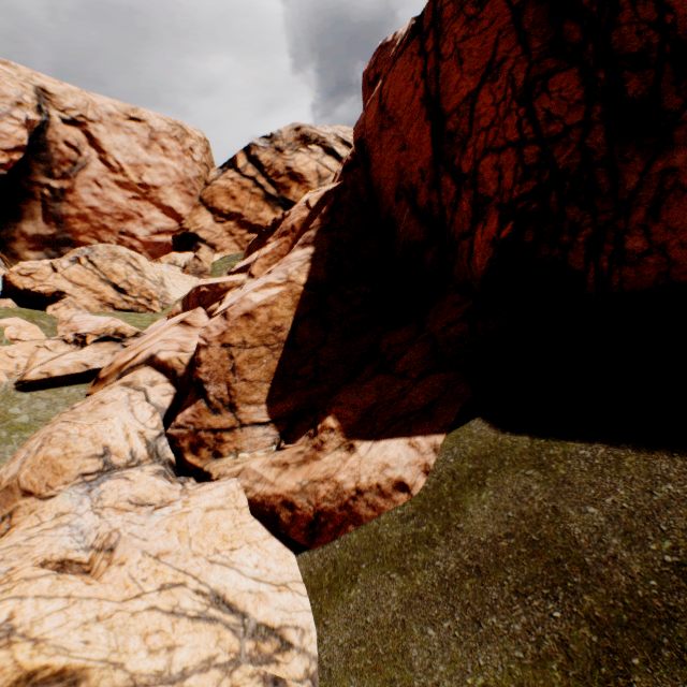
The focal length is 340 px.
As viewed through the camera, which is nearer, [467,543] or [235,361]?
[467,543]

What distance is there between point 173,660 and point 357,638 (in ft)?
10.1

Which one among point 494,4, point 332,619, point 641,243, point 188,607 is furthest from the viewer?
point 494,4

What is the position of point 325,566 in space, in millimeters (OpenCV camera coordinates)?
(-393, 4942, 7621)

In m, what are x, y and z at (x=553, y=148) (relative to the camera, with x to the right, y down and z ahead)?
(5.51, -5.12, 9.02)

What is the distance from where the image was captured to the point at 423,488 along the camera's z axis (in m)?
7.55

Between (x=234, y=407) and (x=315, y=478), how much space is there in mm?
4309

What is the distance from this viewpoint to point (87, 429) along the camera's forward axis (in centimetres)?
1047

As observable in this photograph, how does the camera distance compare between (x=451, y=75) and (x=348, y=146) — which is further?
(x=348, y=146)

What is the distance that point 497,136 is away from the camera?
10023mm

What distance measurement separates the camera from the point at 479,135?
10.5 meters

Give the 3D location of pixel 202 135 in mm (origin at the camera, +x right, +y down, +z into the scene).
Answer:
(-16463, -24225, 40062)

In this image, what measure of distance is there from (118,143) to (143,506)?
3702 cm

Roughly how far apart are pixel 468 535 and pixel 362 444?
3.31m

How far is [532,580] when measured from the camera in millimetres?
5363

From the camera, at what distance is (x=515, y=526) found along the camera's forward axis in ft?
19.5

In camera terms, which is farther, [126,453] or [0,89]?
[0,89]

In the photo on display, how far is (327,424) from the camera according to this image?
979 centimetres

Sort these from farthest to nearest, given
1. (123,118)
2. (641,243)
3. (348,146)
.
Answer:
(348,146) > (123,118) > (641,243)

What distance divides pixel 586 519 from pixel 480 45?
12930mm

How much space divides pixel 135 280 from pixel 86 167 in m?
15.8

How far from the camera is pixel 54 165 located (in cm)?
2988

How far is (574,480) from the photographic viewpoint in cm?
588
